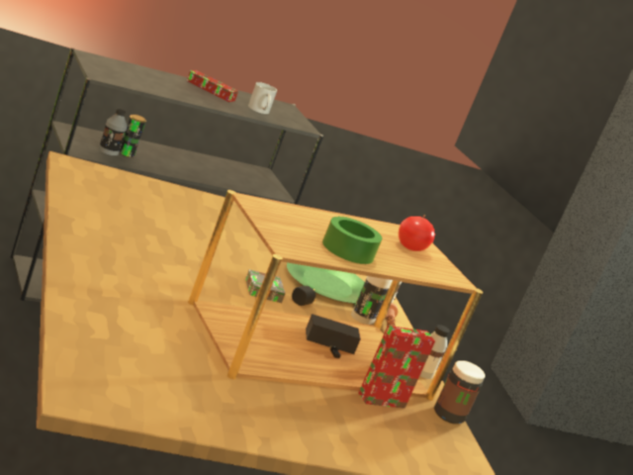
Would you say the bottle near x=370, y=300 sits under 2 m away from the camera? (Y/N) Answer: N
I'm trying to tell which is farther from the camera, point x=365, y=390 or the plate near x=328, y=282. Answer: plate near x=328, y=282
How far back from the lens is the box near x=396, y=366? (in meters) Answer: 2.2
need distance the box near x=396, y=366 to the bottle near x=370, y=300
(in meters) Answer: 0.4
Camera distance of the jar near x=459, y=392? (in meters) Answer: 2.2
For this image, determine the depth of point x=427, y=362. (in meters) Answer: 2.4
